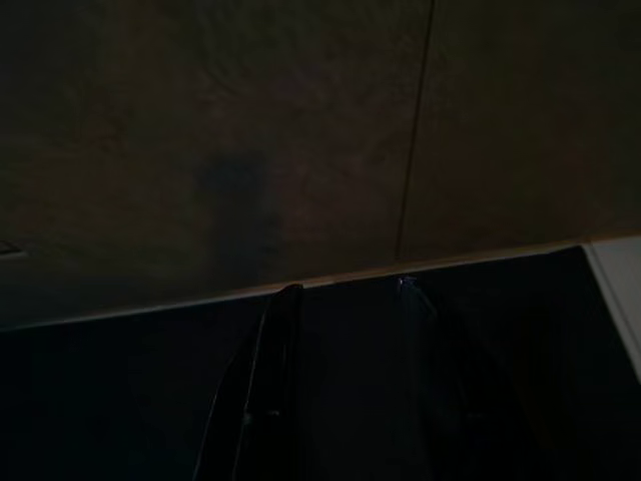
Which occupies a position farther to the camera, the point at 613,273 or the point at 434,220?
the point at 613,273

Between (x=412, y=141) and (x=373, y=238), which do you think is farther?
(x=373, y=238)

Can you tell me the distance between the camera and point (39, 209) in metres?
0.444

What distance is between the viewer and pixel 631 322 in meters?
0.705

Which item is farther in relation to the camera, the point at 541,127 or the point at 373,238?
the point at 373,238

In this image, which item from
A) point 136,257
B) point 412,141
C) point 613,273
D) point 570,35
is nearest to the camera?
point 570,35

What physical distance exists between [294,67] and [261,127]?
0.071 meters

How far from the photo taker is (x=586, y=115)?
408 mm

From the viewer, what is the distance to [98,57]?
0.292 m

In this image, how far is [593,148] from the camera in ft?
1.507

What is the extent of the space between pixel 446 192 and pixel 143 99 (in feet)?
1.164

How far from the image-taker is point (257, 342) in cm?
7.7

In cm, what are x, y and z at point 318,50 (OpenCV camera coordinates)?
(0.1, -13.9, 30.7)

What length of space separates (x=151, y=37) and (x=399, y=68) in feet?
0.622

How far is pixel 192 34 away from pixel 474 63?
0.735ft

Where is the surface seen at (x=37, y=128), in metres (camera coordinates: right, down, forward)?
(-0.239, -0.089, 0.345)

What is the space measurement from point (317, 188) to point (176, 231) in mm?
192

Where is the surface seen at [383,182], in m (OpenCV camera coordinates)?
(0.076, -0.059, 0.470)

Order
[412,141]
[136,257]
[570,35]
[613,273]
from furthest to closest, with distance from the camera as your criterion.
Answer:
[613,273]
[136,257]
[412,141]
[570,35]

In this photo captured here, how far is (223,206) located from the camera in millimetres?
476

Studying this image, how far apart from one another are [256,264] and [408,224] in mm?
238

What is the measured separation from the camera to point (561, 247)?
74.0 cm

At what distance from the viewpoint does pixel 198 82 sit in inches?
12.62
